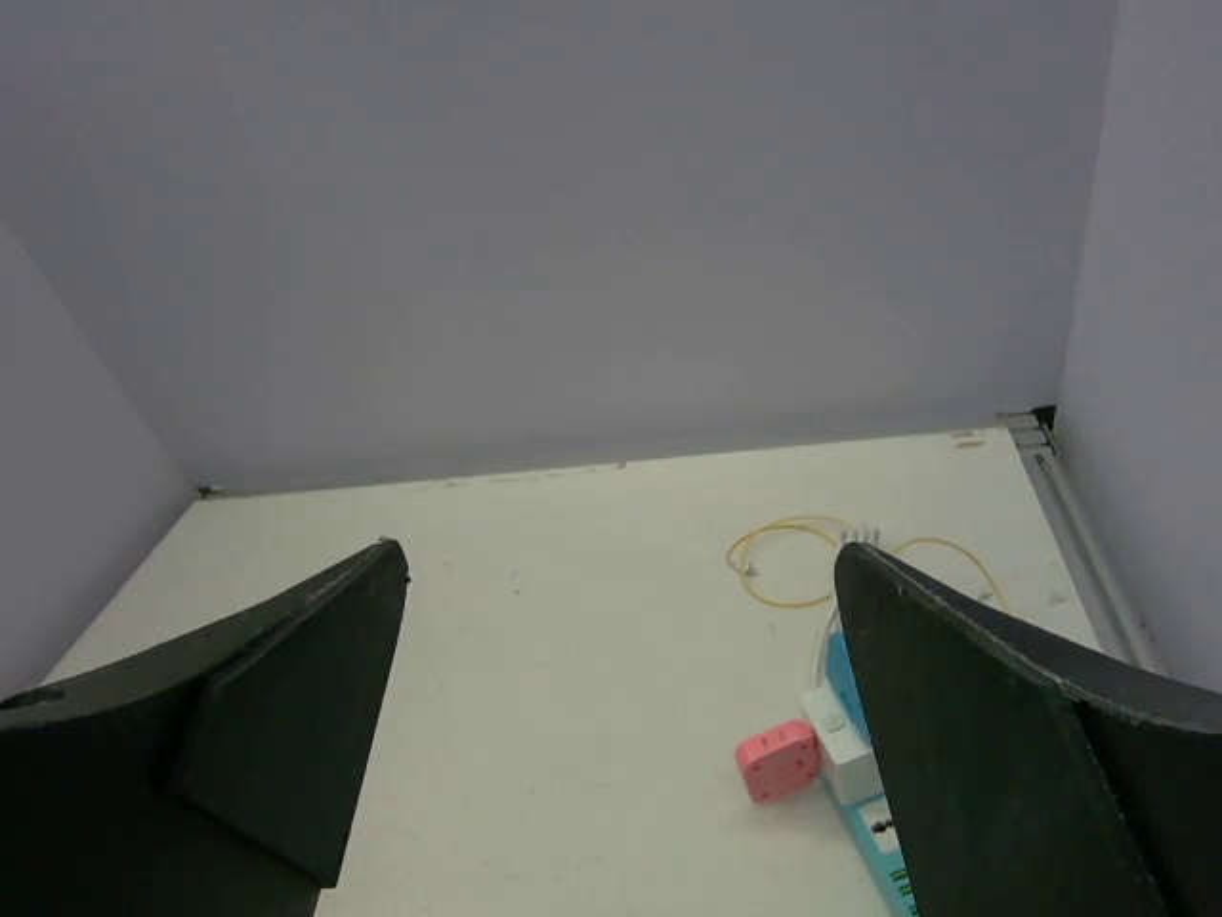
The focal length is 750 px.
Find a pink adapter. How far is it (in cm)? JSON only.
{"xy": [778, 763], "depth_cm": 51.8}
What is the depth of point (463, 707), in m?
0.697
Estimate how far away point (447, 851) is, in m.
0.591
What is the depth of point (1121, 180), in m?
0.640
